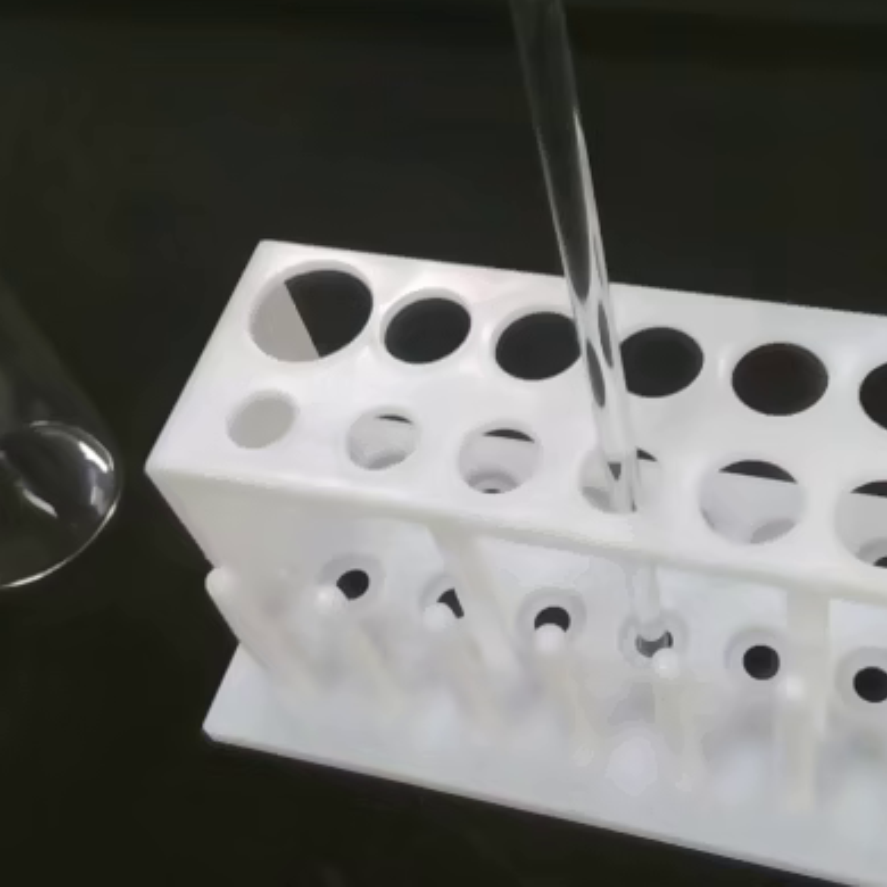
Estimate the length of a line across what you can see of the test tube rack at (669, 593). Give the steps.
Actual span ≈ 13.5 cm
Endpoints: (640, 833), (706, 295)
Apparent span = √((706 - 640)² + (833 - 295)²) = 542 px
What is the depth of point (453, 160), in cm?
49.6
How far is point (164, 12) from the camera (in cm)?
56.8
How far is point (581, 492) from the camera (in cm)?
30.4
